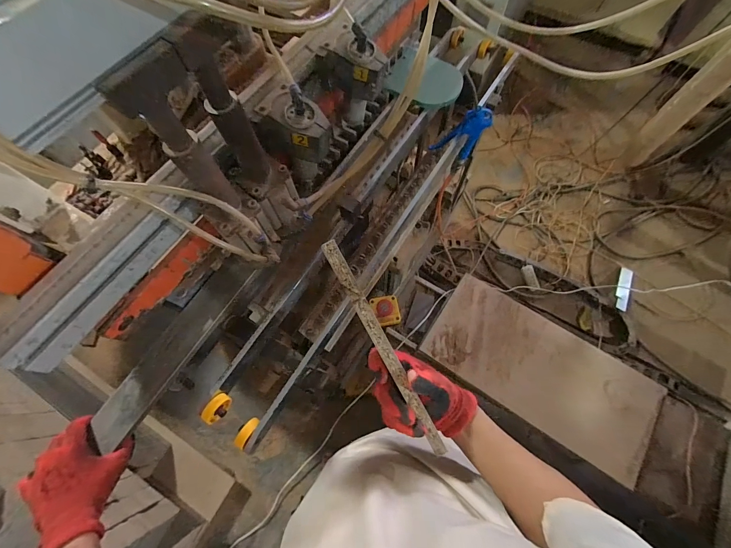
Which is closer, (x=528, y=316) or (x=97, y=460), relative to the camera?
(x=97, y=460)

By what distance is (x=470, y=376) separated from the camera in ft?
3.712

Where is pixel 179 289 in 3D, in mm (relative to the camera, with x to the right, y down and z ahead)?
(-294, 25, 498)

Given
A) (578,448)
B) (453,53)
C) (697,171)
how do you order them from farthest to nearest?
(697,171) > (578,448) > (453,53)

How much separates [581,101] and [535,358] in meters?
1.494

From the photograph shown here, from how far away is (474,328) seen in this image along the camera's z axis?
3.870ft

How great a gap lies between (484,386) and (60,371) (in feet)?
5.426

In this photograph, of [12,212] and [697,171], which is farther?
[697,171]

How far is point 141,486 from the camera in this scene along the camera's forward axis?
35.29 inches

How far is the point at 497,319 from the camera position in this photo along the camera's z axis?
3.897 ft

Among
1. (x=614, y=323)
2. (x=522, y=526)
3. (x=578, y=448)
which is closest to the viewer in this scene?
(x=522, y=526)

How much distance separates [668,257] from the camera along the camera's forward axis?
1.472 metres

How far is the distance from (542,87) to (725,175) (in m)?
0.981

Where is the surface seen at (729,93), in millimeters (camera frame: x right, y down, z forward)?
(1583, -782, 1369)

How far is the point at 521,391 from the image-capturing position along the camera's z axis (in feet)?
3.668

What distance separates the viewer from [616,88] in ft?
5.277

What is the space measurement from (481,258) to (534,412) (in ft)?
2.402

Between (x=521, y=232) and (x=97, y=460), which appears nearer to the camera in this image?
(x=97, y=460)

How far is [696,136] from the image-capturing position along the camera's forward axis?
58.42 inches

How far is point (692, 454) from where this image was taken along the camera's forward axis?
3.117 ft

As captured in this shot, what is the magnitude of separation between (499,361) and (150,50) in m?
1.196

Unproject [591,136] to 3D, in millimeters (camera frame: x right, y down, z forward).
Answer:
(1235, -755, 1725)

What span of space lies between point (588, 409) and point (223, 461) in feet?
4.473
